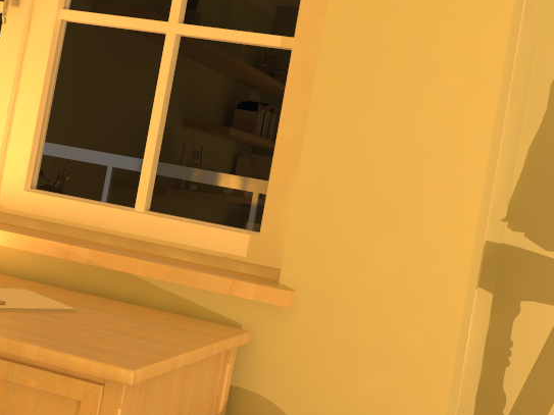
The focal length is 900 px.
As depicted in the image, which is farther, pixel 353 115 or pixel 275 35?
pixel 275 35

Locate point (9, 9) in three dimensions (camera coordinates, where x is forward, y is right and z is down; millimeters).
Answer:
(2700, -807, -597)

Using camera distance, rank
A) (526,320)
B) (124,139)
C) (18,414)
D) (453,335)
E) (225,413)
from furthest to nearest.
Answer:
(526,320), (124,139), (225,413), (453,335), (18,414)

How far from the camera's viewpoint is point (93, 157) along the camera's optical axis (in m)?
2.64

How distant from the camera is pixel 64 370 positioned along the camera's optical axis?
5.63 ft

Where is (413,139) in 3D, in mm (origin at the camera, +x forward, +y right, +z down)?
(2216, 336, -168)

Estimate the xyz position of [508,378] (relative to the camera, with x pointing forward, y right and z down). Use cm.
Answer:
(349, 88, 65)

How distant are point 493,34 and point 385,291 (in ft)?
2.22

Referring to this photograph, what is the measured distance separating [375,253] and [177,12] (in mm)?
910

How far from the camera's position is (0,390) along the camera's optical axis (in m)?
1.75

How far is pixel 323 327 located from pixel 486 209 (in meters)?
0.53

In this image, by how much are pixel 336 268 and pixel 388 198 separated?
22 cm

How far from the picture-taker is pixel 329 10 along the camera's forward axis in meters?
2.29

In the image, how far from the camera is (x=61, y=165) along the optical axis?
2.67 m

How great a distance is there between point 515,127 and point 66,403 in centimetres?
230

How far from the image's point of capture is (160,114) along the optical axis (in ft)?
8.40

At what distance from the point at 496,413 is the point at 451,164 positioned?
1640mm

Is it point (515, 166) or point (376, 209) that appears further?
point (515, 166)

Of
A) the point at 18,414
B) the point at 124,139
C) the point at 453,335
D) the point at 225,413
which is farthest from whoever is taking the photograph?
the point at 124,139

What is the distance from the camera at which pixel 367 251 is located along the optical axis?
224cm

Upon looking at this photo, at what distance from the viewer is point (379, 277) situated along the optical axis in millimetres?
2233

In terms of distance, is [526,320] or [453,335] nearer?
[453,335]

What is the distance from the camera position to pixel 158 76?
8.42 ft
